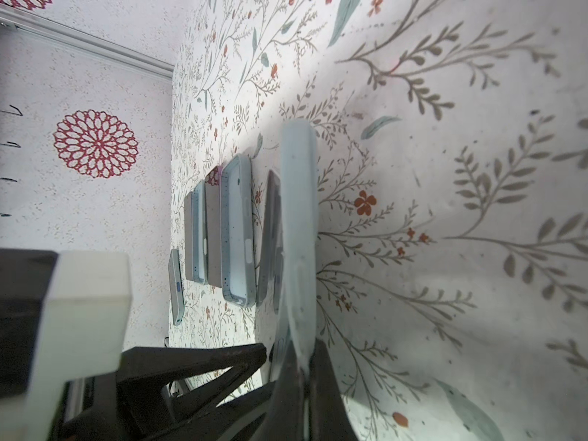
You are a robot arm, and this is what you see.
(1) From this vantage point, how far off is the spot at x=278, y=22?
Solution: 22 centimetres
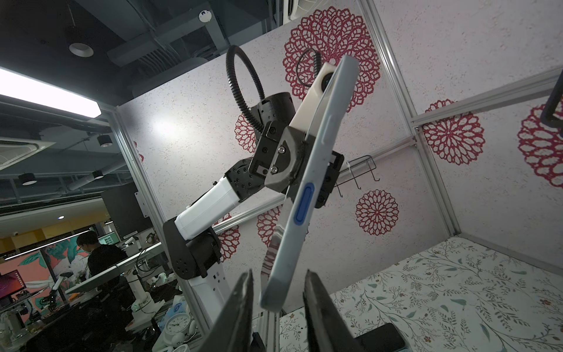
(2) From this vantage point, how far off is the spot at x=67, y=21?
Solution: 194 centimetres
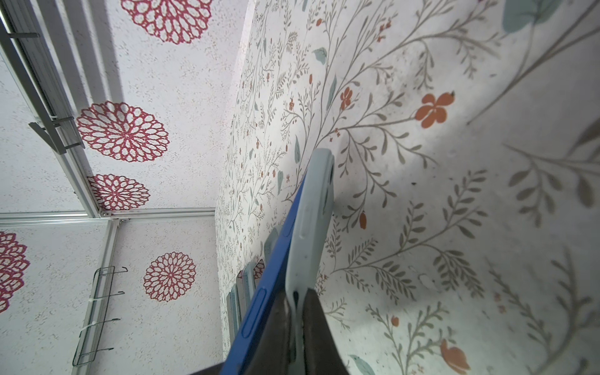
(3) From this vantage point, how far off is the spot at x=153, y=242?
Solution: 83 centimetres
